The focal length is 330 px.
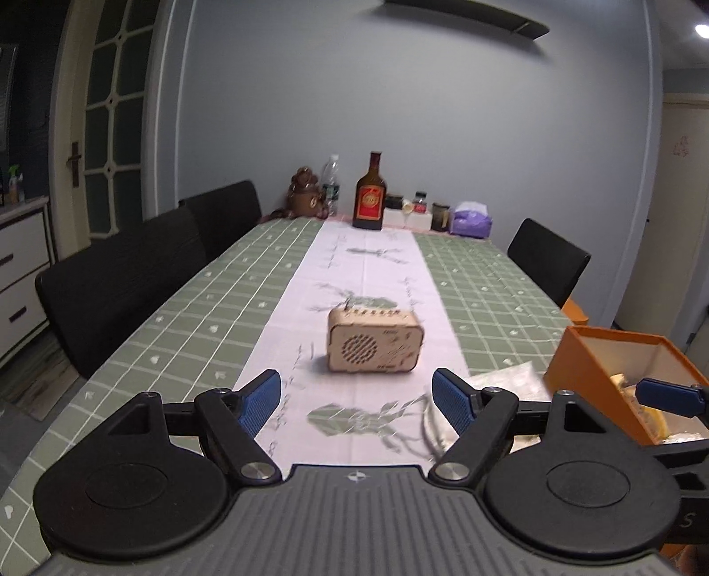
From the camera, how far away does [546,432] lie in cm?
6.9

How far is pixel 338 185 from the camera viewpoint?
1139 mm

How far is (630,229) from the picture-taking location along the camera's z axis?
45.29 inches

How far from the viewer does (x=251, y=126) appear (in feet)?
3.54

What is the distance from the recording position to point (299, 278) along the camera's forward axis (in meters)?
0.66

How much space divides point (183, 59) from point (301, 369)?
4.315 ft

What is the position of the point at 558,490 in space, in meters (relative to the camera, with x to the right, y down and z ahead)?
(0.038, 0.037, 0.046)

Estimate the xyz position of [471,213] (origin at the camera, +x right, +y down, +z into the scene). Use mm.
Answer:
(414, -295, 1120)

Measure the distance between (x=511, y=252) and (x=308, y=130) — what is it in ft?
2.75

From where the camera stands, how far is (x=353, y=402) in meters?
0.36

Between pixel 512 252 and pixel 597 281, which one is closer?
pixel 512 252

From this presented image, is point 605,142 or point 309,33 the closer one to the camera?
point 309,33

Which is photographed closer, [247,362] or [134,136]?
[247,362]

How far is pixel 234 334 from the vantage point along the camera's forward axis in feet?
1.49

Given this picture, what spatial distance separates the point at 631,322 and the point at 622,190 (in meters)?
1.69

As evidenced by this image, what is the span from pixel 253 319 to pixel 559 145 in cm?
127.5

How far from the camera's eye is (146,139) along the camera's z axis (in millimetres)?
1066
